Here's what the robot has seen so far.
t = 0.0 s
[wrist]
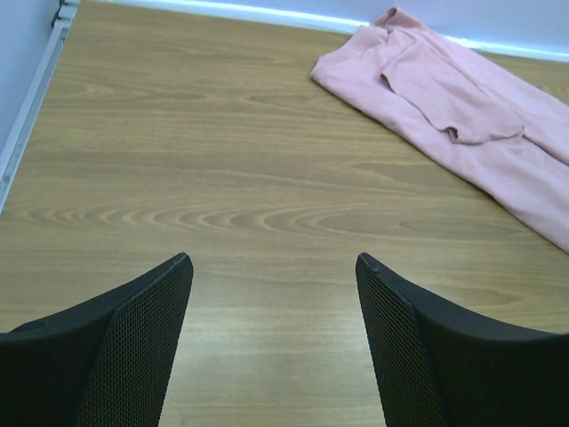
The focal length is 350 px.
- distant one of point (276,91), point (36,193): point (276,91)
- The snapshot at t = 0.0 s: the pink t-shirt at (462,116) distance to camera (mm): 469
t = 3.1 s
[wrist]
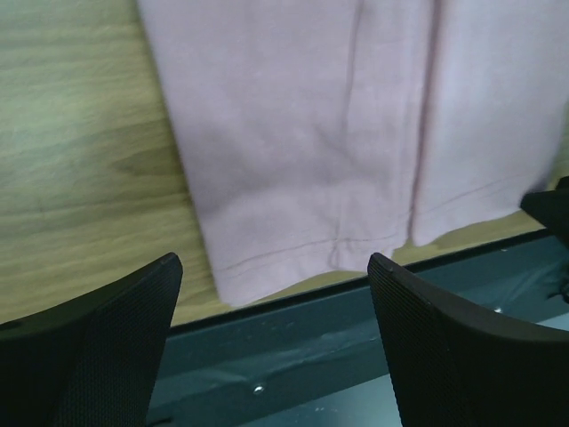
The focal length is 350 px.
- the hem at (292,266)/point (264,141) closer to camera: point (264,141)
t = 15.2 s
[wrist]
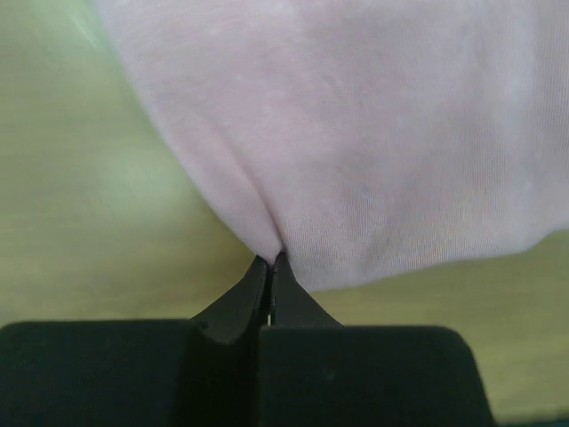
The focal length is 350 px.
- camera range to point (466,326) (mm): 181
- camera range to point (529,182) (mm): 141
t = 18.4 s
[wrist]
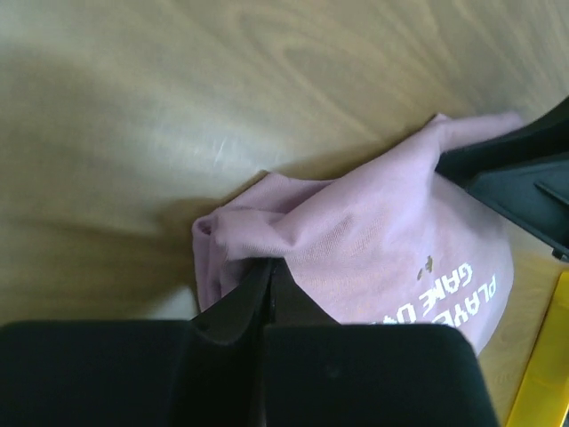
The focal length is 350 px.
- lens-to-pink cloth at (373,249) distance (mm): 182
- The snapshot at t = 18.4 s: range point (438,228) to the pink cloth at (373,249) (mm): 65
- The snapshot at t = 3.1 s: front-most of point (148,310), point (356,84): point (148,310)
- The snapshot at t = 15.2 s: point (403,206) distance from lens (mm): 141
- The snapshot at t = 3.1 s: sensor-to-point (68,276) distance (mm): 179
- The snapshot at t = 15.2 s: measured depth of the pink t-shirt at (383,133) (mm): 131
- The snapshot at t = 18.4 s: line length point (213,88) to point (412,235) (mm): 137
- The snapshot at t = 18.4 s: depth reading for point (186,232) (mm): 137
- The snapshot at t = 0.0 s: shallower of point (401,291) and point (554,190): point (401,291)
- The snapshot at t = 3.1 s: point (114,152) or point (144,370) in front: point (144,370)
